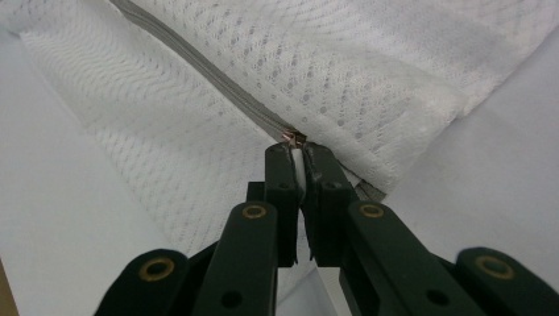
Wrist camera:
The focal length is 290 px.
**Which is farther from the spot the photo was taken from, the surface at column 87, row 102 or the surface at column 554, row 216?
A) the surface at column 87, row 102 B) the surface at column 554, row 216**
A

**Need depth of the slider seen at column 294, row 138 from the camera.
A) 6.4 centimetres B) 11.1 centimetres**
B

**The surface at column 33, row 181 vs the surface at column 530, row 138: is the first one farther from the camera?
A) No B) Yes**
B

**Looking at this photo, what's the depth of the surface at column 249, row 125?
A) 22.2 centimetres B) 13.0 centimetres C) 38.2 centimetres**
B

